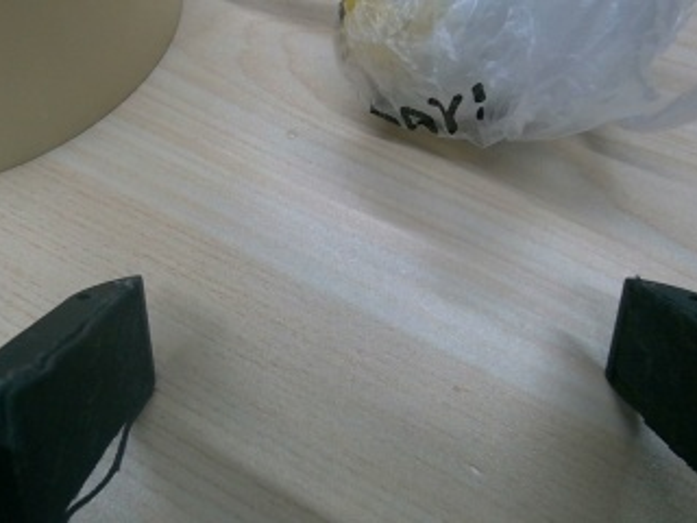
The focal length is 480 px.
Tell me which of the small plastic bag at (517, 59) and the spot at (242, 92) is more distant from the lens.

the spot at (242, 92)

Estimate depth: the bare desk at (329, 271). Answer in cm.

10.9 centimeters

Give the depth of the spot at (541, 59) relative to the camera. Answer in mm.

97 millimeters

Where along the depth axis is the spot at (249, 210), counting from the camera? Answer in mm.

116 millimeters

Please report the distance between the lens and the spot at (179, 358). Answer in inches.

3.9 inches

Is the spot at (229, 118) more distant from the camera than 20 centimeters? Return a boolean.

false

